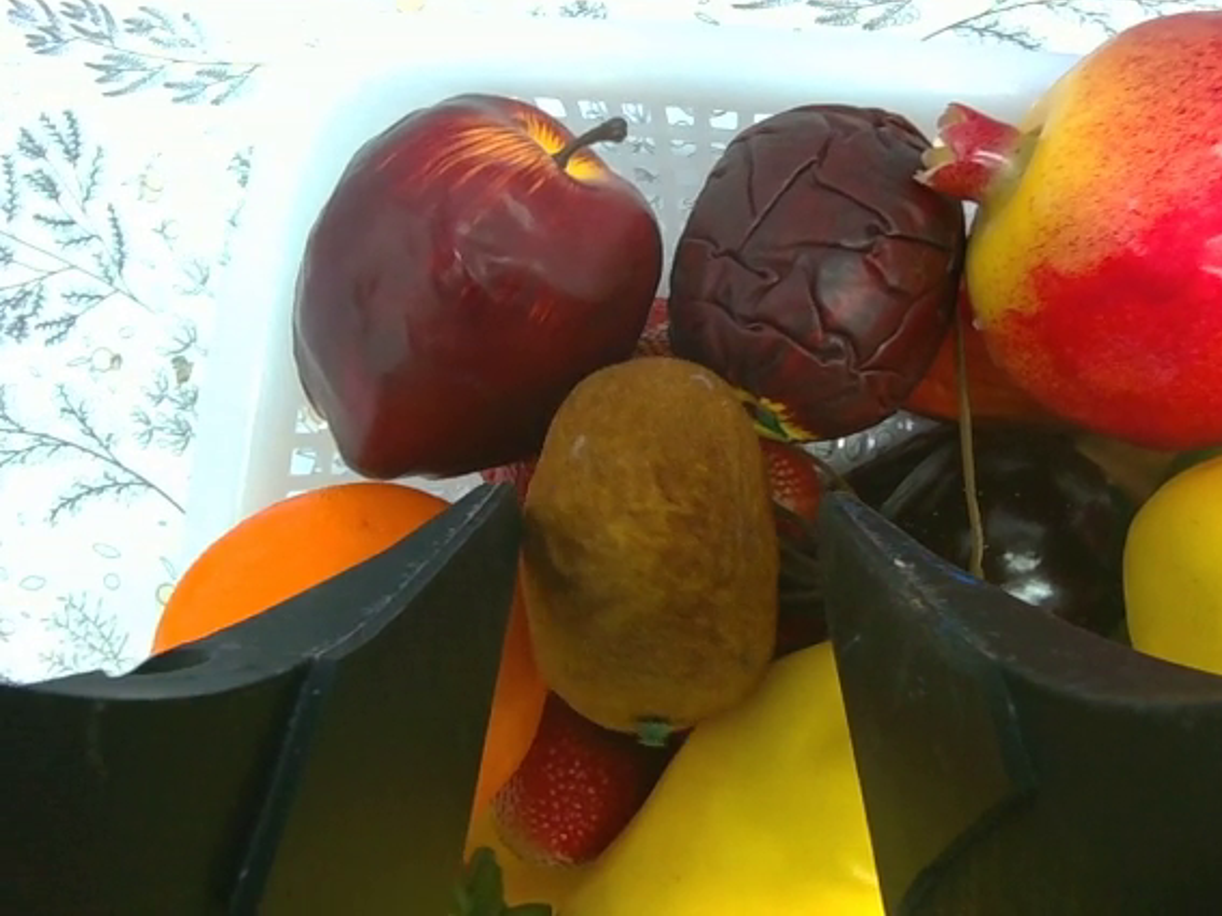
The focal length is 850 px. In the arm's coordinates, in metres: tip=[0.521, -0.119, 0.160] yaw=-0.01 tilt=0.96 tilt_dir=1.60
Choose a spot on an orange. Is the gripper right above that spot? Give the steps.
Orange: at (317, 533)
Where the gripper would land: (665, 508)
Offset right in the picture ≈ -0.064 m
Offset up in the picture ≈ -0.005 m
Picture right, in the arm's axes = (cos(yaw), sin(yaw)) = (cos(-0.01), sin(-0.01)) = (1.000, -0.010)
Picture up, in the arm's axes = (-sin(yaw), cos(yaw)) = (0.010, 1.000)
Move = offset right * picture right + offset up * picture up = -0.064 * (1.000, -0.010) + (-0.005) * (0.010, 1.000) = (-0.064, -0.004) m
New position = tip + move = (0.521, -0.119) + (-0.064, -0.004) = (0.457, -0.123) m
Length of the move = sqrt((-0.064)^2 + (-0.004)^2) = 0.064 m
Lined up (within 0.02 m)? 0.064 >= 0.02, so no
